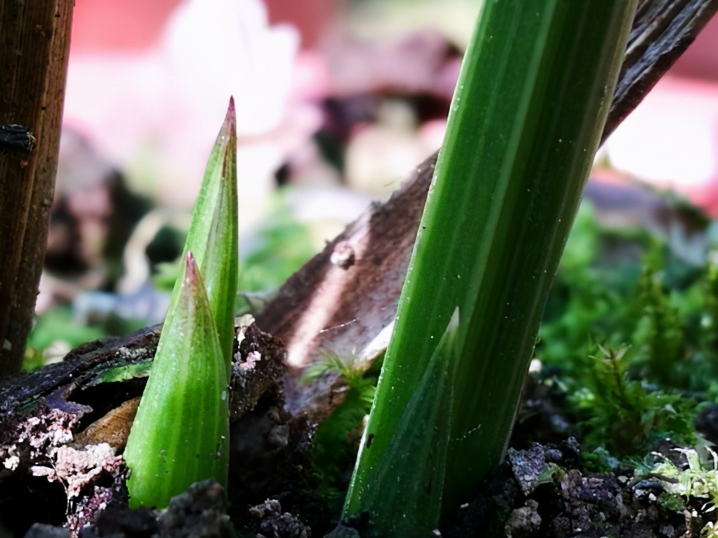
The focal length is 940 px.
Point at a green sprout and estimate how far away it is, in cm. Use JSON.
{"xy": [194, 349], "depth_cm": 8.9}
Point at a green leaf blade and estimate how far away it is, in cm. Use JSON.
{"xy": [216, 232], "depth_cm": 9.3}
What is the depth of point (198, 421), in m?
0.090
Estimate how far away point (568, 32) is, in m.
0.087
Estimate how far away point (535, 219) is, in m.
0.092
